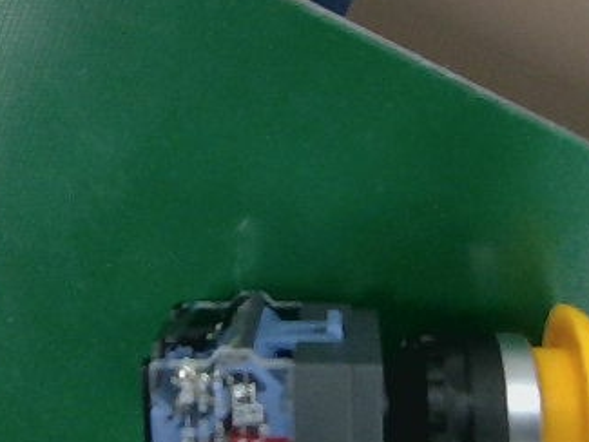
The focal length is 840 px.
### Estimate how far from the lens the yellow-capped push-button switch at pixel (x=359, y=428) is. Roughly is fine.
approximately 13 cm

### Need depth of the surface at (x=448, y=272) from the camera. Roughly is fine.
approximately 16 cm

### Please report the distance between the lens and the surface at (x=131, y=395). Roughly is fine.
approximately 17 cm

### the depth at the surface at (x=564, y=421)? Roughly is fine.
approximately 14 cm

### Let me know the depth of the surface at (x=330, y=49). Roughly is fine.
approximately 15 cm

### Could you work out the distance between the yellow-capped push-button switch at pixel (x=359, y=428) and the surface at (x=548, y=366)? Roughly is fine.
approximately 4 cm

